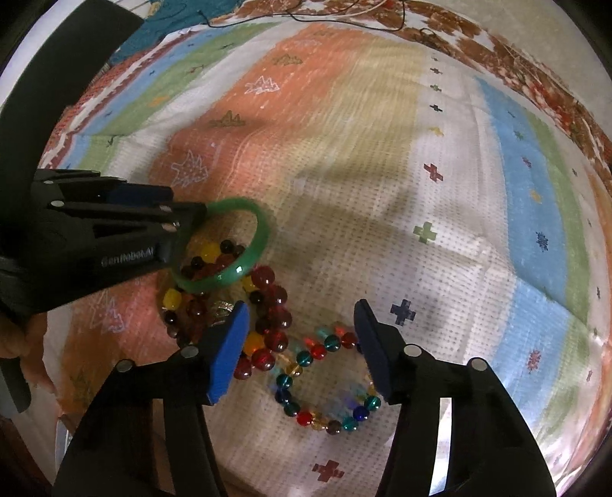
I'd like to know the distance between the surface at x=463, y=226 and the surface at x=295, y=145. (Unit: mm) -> 144 mm.
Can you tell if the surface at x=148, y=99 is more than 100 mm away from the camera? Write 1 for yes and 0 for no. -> 1
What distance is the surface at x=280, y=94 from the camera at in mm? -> 205 mm.
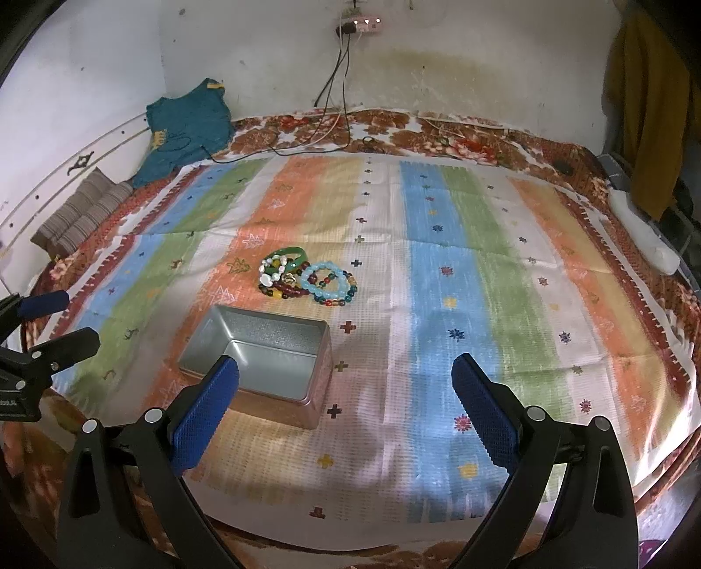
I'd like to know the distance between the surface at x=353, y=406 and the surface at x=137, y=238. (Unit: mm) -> 608 mm.
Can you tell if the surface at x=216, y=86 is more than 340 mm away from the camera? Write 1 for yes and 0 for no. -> 1
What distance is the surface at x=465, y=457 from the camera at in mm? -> 212 mm.
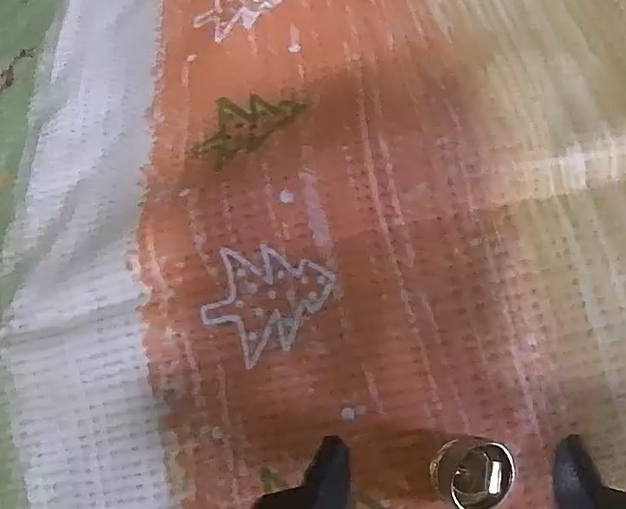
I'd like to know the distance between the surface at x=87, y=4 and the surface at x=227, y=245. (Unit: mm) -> 188 mm.
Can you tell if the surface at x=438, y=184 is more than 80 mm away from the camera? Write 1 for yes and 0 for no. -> 1
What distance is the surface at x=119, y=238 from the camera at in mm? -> 179 mm.
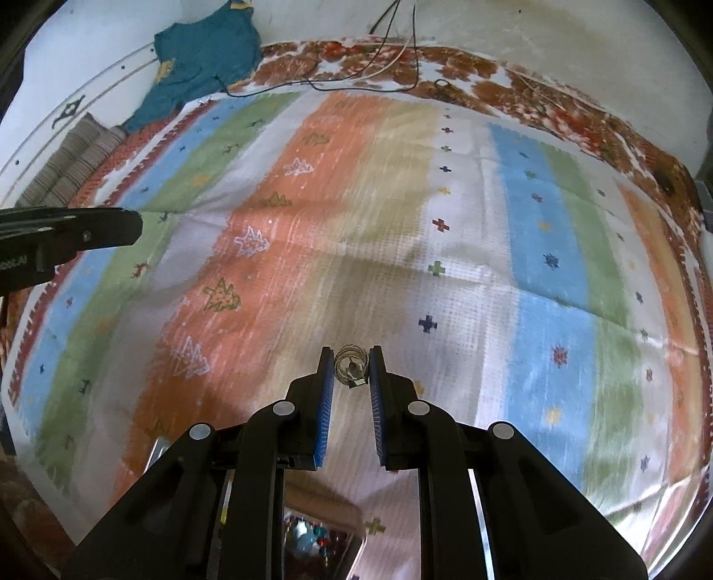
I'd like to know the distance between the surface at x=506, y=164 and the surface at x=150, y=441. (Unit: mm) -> 558 mm.
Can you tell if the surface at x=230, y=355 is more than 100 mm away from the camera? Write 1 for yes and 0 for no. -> 1
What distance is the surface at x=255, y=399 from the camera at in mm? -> 199 mm.
